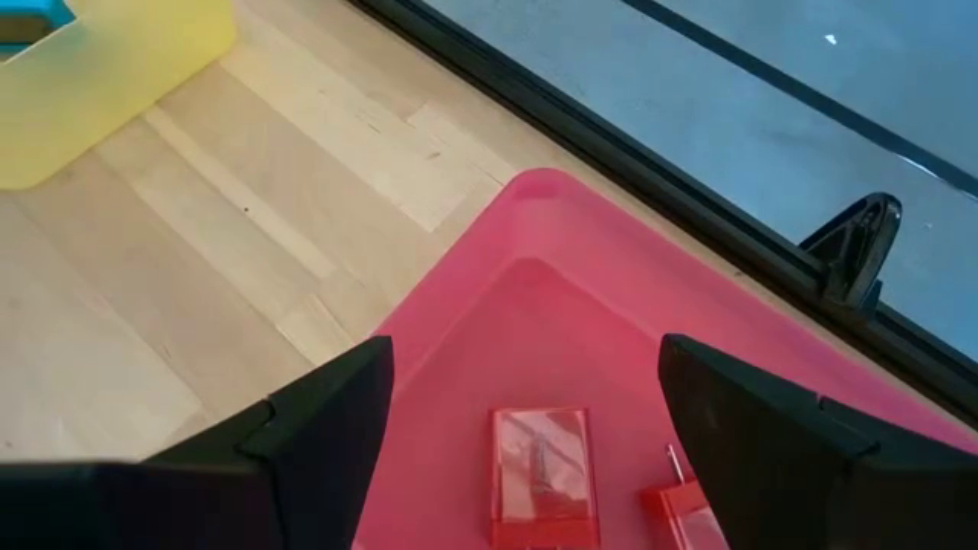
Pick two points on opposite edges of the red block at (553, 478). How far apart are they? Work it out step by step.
Real span ≈ 4.0 cm
Edge pixels: (494, 478), (590, 478)
Apparent span = 590 − 494 = 96 px
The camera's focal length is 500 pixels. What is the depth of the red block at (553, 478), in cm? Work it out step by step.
Distance = focal length × real span ÷ apparent span = 500 × 4.0 ÷ 96 = 20.8 cm
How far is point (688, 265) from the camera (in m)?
0.21
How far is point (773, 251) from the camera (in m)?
0.27
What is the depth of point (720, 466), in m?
0.09
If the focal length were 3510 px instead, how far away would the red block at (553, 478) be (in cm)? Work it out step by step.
Distance = focal length × real span ÷ apparent span = 3510 × 4.0 ÷ 96 = 146.2 cm
